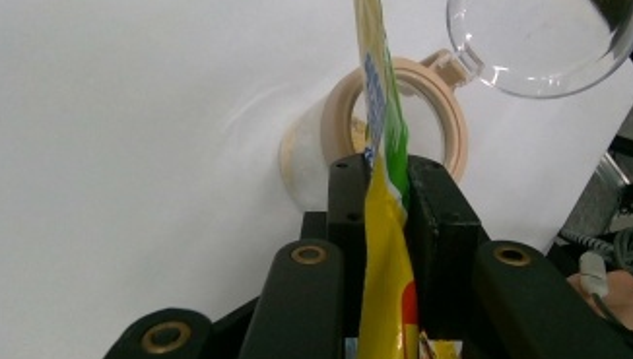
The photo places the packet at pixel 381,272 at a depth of 8 cm.
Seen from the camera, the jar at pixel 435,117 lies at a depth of 23 cm.
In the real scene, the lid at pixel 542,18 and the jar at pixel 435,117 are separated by 7 cm, point to point.
